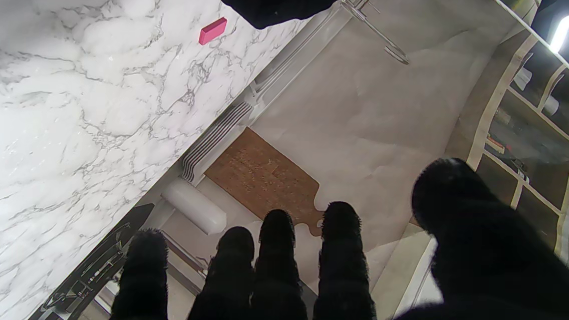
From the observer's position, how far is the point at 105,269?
558 millimetres

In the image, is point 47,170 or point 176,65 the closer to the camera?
point 47,170

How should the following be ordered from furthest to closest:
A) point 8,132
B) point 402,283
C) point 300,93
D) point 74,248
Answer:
point 300,93
point 402,283
point 74,248
point 8,132

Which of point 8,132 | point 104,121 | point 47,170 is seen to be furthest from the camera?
point 104,121

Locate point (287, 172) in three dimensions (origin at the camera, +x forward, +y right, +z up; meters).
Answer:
(0.690, 0.006, -0.032)

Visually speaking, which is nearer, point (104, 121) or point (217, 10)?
point (104, 121)

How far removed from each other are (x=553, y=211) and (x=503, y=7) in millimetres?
686

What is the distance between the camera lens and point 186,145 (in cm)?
58.8

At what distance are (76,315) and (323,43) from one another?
90.5 centimetres

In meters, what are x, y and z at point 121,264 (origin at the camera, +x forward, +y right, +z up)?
(0.569, -0.346, -0.222)

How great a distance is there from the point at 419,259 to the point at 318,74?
0.55m

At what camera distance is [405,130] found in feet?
2.60

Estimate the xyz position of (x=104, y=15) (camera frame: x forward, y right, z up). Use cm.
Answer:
(18.5, -12.7, 10.2)

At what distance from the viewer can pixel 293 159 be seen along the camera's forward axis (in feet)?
2.31

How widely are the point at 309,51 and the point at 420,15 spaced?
405 mm

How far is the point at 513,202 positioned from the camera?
791 millimetres

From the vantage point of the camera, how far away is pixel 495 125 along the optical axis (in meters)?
0.87

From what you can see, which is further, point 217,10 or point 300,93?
point 300,93

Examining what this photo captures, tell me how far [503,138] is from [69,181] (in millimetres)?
1078

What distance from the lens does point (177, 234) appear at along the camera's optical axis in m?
0.61

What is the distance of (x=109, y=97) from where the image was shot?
251mm

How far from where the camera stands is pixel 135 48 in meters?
0.23

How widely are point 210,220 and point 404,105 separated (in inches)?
24.98
